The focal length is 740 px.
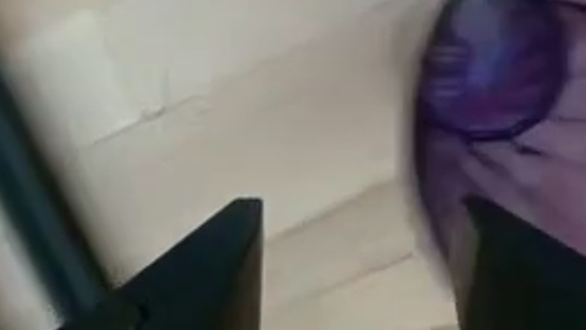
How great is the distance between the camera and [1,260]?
29.8 cm

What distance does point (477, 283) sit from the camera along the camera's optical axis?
0.091m

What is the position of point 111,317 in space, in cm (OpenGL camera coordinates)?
(-1.6, -1.4, -6.8)

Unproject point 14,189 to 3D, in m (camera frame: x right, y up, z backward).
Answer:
(-0.106, -0.009, -0.284)

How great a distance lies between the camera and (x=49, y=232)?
11.29 inches

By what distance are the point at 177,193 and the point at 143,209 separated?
0.015 m

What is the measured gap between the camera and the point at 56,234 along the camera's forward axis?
0.941 feet

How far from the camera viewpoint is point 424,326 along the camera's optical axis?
0.966 ft

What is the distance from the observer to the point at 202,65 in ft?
0.916

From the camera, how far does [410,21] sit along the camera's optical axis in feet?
0.897

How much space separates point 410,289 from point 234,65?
110 mm

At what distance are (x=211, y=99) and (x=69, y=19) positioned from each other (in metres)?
0.062

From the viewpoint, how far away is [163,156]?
0.287 meters

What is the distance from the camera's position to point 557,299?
7.3 centimetres

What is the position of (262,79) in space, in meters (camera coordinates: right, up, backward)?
(-0.012, 0.033, -0.280)
